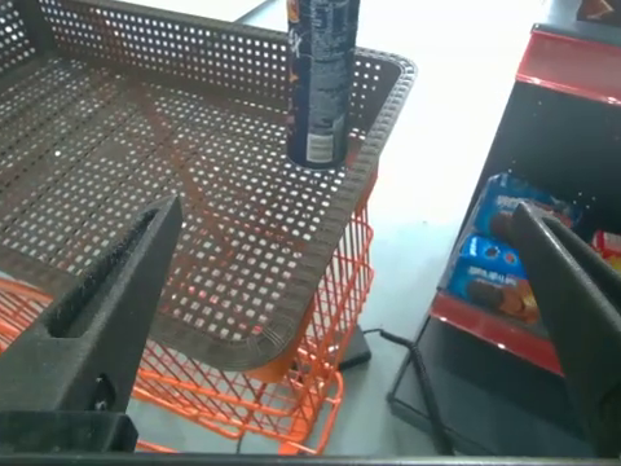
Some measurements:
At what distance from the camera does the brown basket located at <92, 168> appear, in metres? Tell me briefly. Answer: The brown basket located at <92, 168> is at a depth of 0.444 metres.
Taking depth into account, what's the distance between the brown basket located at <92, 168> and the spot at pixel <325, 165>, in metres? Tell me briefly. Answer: Straight-line distance, the brown basket located at <92, 168> to the spot at pixel <325, 165>: 0.246 metres.
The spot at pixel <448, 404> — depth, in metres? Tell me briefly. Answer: Looking through the camera, the spot at pixel <448, 404> is about 0.943 metres away.
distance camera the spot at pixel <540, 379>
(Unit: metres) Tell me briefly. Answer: The spot at pixel <540, 379> appears at a camera distance of 0.961 metres.
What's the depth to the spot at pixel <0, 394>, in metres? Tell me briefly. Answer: The spot at pixel <0, 394> lies at roughly 0.068 metres from the camera.
